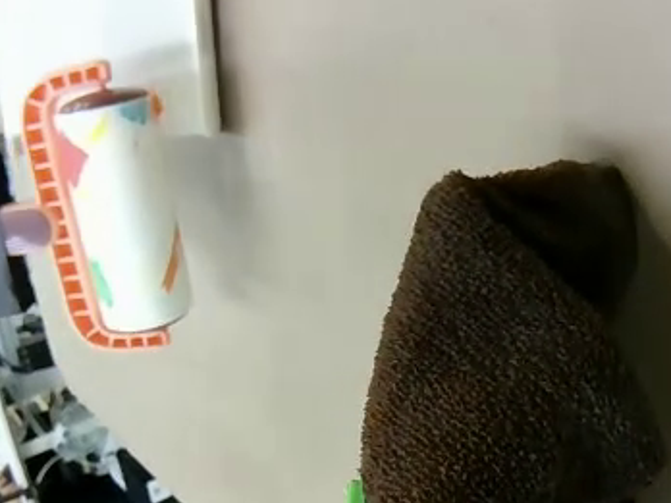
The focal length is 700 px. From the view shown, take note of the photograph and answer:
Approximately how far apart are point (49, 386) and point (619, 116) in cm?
227.7

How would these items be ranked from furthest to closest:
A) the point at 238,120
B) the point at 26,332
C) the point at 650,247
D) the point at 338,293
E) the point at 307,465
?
the point at 26,332, the point at 307,465, the point at 238,120, the point at 338,293, the point at 650,247

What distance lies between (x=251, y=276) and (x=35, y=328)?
194.3cm

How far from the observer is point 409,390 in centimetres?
12.4

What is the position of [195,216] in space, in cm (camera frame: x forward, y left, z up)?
(39.6, 8.0, 2.0)

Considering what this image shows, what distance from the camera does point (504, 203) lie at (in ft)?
0.464

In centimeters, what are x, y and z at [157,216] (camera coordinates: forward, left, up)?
(30.9, 8.0, 1.6)

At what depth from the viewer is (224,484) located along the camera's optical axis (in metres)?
0.476

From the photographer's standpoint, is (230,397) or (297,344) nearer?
(297,344)

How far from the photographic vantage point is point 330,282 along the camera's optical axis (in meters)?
0.310

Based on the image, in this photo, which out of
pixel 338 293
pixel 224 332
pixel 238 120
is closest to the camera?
pixel 338 293

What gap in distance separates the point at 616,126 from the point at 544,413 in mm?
103

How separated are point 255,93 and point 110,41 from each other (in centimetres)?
8.2

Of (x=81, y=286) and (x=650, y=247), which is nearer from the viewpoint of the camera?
(x=650, y=247)

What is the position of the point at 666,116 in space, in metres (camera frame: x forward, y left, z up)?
(0.172, -0.088, 0.038)

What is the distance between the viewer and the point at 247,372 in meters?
0.396

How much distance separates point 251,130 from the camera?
32.8cm

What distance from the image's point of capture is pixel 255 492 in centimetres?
43.7

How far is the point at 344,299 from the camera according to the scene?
12.00 inches

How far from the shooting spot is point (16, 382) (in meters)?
2.073

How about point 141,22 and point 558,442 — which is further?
point 141,22

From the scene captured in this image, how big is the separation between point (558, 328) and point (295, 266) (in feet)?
0.705

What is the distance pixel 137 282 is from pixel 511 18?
199mm
